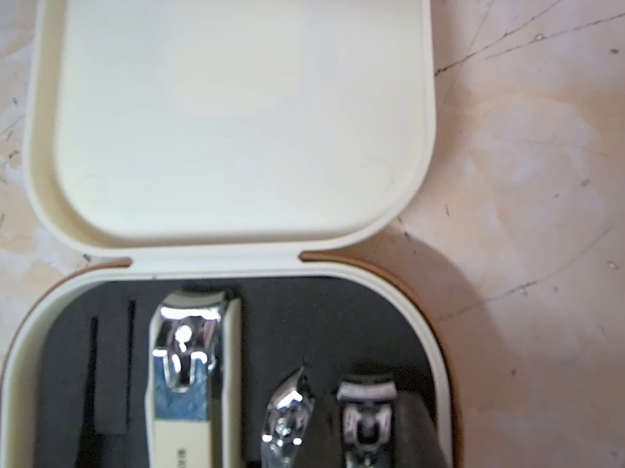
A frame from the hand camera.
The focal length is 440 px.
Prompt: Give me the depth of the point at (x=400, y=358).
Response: Its depth is about 10.7 cm.

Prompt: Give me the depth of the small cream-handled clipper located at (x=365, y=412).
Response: Its depth is about 9.3 cm.

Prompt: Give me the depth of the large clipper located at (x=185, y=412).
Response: Its depth is about 11.5 cm.

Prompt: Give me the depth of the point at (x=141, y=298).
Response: Its depth is about 12.2 cm.

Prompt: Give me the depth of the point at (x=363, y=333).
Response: Its depth is about 10.9 cm.

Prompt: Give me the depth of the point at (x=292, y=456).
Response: Its depth is about 11.0 cm.

